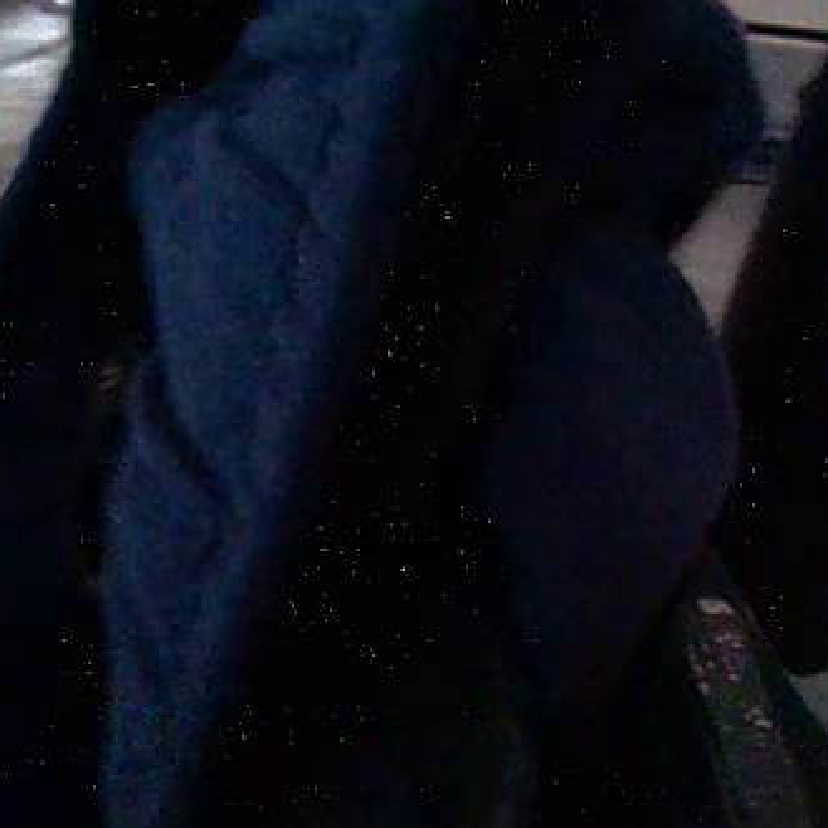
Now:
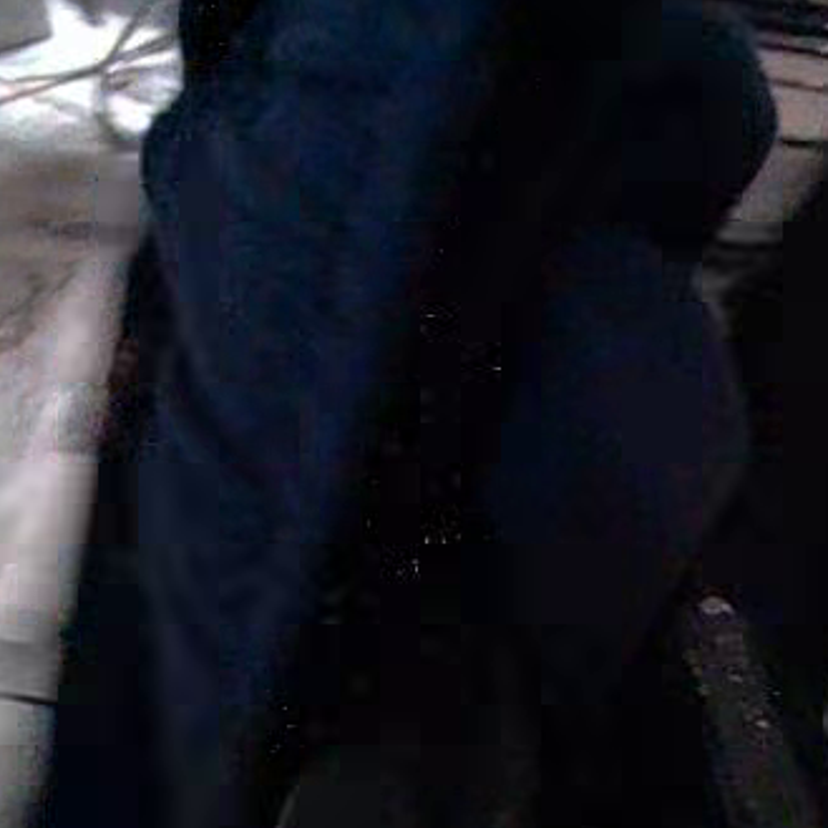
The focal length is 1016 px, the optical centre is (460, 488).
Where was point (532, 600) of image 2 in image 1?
on the gripper
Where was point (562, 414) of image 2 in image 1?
on the gripper
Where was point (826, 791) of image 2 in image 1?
on the gripper
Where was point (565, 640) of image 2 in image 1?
on the gripper
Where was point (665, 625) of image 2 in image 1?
on the gripper
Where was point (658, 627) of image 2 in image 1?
on the gripper
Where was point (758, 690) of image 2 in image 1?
on the gripper
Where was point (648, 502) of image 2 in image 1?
on the gripper
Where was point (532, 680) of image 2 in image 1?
on the gripper
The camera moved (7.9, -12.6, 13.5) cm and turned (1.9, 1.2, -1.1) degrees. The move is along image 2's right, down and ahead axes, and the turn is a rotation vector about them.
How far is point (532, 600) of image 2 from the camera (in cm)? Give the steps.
In image 1: it moves with the camera, so can't triangulate
Estimated depth: about 6.8 cm
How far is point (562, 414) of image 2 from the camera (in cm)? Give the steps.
In image 1: it moves with the camera, so can't triangulate
Estimated depth: about 6.9 cm
